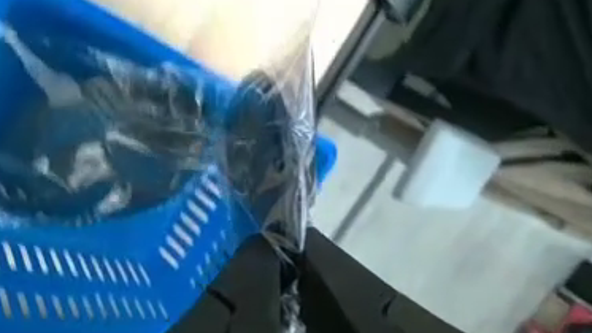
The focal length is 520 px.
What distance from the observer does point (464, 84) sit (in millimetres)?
730

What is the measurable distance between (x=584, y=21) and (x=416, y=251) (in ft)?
3.998

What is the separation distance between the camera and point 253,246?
9.6 centimetres

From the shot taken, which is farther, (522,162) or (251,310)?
(522,162)

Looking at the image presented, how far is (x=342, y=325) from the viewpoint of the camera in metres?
0.073

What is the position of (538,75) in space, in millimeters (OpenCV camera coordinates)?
(303, -115, 680)

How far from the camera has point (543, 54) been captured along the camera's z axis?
666mm

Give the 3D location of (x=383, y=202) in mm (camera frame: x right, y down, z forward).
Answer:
(238, 99, 1470)

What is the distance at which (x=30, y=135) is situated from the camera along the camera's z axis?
0.180 metres

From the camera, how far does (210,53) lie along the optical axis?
225 mm

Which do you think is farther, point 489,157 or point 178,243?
point 489,157

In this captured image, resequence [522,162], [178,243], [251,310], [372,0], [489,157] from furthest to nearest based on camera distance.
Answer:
[522,162] → [489,157] → [372,0] → [178,243] → [251,310]

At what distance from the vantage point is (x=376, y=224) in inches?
59.30

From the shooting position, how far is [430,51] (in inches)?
29.12

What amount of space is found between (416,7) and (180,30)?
154mm

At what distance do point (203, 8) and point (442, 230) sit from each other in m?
1.693
